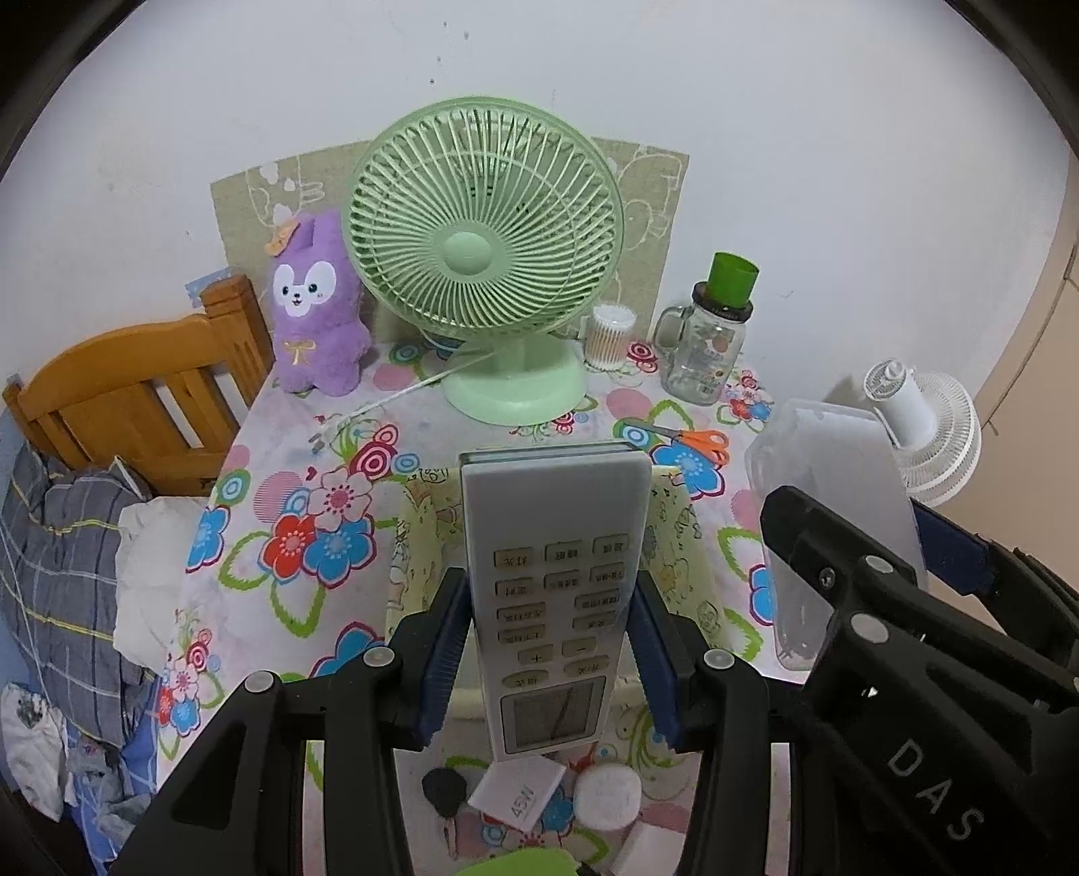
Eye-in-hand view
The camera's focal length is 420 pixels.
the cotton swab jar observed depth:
48.4 centimeters.
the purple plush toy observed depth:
38.4 centimeters.
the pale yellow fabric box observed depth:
27.2 centimeters.
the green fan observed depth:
25.7 centimeters.
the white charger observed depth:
20.8 centimeters.
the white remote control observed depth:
9.8 centimeters.
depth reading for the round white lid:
21.4 centimeters.
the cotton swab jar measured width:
5.6 centimeters.
